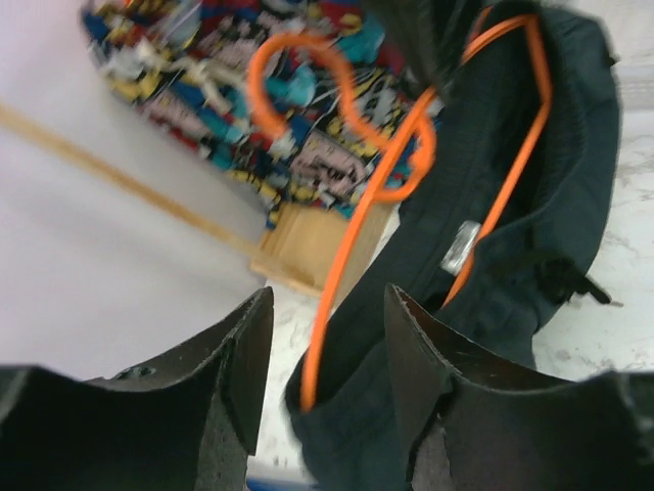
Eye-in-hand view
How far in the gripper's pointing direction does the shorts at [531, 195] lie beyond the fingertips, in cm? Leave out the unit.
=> 12.9
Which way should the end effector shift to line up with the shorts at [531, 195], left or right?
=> right
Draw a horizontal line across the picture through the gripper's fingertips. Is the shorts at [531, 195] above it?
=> yes
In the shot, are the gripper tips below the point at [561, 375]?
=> no
